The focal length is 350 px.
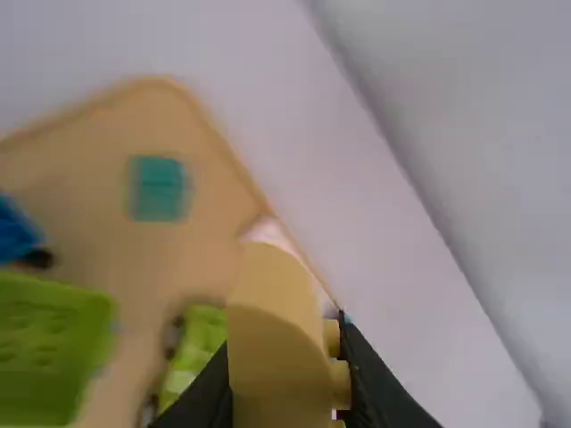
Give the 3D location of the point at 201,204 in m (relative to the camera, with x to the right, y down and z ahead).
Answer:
(-0.068, -0.009, 0.257)

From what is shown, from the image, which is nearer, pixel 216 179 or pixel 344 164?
pixel 216 179

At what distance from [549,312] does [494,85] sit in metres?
0.27

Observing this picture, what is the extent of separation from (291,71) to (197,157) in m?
0.13

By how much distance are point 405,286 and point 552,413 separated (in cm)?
33.7

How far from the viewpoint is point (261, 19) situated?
0.31m

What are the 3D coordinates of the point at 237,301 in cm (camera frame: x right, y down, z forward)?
(-1.0, 1.5, 6.3)

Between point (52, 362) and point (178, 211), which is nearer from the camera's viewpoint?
point (52, 362)

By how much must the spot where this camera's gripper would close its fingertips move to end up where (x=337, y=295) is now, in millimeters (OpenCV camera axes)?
(40, 36, 219)

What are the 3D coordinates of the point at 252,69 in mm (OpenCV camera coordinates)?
(-36, -128, 300)

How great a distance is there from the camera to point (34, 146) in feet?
0.68

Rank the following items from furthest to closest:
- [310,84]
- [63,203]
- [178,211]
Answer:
[310,84] > [178,211] > [63,203]

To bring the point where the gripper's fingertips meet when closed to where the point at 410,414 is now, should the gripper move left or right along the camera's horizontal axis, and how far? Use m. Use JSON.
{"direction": "right", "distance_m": 0.017}

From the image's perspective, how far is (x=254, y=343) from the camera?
6.3 cm

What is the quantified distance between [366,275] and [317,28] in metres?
0.25

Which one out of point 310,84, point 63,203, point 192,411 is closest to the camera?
point 192,411

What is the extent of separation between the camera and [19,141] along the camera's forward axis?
0.671 ft

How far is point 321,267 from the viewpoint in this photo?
0.31 metres

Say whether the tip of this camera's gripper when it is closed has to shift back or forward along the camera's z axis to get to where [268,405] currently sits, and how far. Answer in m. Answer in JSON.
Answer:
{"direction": "back", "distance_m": 0.036}

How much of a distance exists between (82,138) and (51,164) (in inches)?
0.97

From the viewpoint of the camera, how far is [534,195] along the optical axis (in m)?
0.33

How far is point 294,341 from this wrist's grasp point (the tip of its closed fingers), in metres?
0.03

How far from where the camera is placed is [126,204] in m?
0.23

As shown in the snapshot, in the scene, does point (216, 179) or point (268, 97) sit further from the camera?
point (268, 97)

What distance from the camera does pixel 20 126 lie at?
20.6cm

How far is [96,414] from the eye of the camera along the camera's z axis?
207 millimetres

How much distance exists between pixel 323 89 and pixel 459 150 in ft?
0.49
